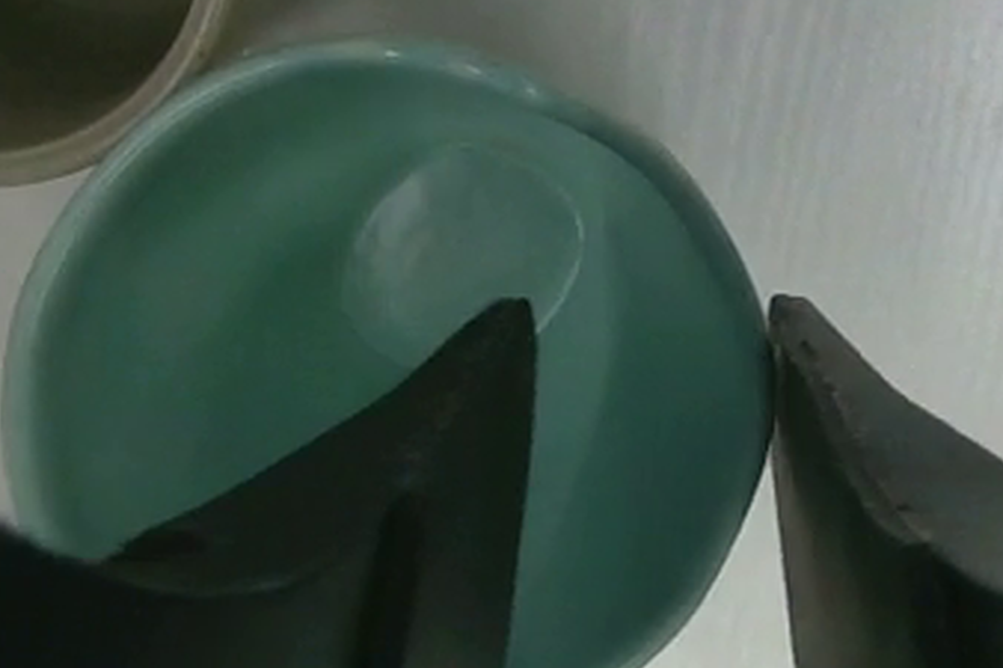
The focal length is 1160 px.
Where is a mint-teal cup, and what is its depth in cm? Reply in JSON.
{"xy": [310, 221], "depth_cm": 16.8}
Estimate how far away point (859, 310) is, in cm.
19.2
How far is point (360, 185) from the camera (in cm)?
17.4
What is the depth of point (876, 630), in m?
0.08
